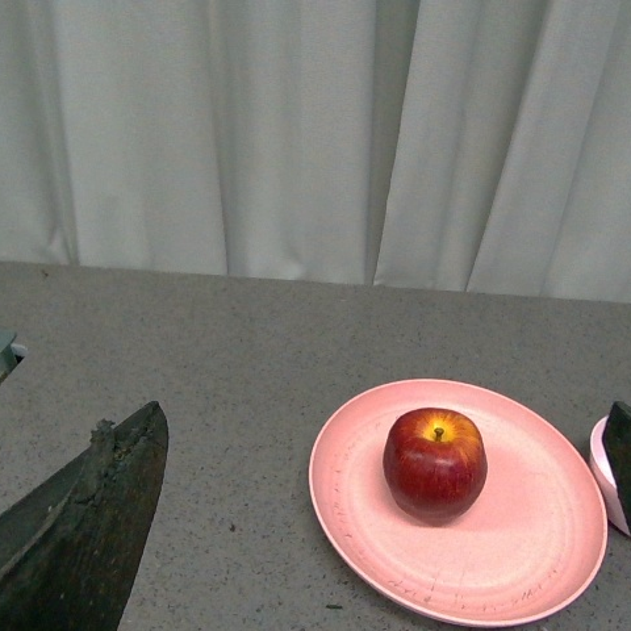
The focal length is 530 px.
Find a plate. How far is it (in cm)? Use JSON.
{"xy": [521, 555], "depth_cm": 38.0}
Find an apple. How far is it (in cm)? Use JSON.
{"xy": [433, 456], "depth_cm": 36.3}
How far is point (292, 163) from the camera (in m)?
0.632
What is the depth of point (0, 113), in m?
0.616
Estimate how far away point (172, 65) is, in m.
0.576
